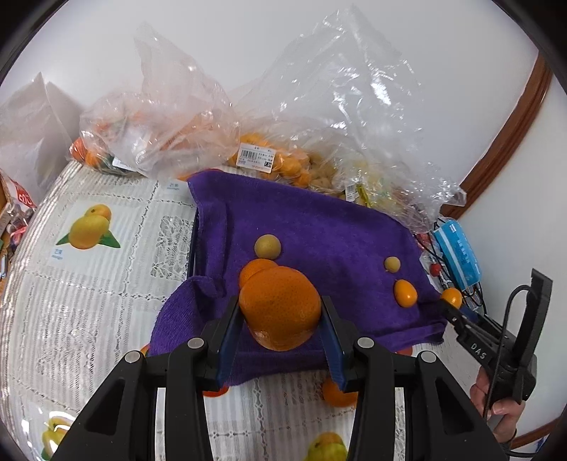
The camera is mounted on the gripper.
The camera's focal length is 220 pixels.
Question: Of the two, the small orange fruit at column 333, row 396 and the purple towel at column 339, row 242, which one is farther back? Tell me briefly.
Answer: The purple towel is further away.

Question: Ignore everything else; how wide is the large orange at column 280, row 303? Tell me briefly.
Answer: About 0.038 m.

